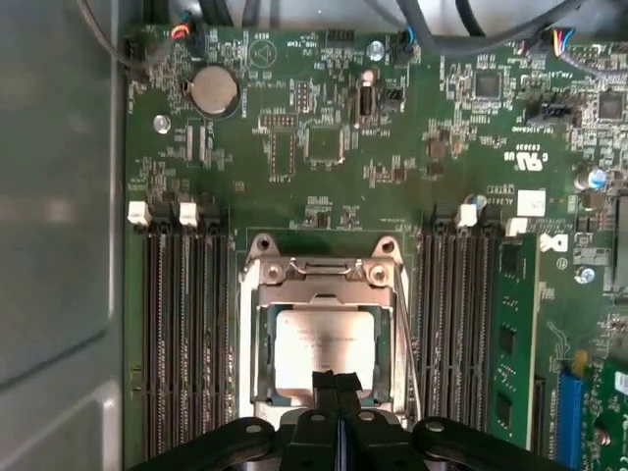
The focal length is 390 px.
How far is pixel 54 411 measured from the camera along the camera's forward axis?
0.134 metres

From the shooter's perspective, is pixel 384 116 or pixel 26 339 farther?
pixel 384 116

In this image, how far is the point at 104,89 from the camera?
0.162m

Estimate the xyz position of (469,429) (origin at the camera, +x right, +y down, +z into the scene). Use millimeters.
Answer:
(43, 53, 107)

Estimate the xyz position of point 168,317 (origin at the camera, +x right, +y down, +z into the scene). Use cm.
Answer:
(-6.6, 3.5, 17.6)

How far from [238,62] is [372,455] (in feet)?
0.538

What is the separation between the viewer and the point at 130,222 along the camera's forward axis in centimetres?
17.5

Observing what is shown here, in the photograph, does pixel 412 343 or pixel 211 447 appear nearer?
pixel 211 447

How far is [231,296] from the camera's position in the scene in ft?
0.582

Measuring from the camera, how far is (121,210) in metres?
0.175

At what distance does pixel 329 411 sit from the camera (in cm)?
11.9

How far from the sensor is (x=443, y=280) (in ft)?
0.586

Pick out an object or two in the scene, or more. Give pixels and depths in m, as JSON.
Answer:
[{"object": "motherboard", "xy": [324, 147], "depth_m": 0.178}, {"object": "cpu", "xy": [324, 351], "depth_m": 0.172}]

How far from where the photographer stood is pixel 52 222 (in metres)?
0.131

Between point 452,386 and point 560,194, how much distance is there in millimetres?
103

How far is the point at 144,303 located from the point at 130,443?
0.067 metres

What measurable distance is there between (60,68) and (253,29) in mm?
82

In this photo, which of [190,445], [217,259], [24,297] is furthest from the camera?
[217,259]
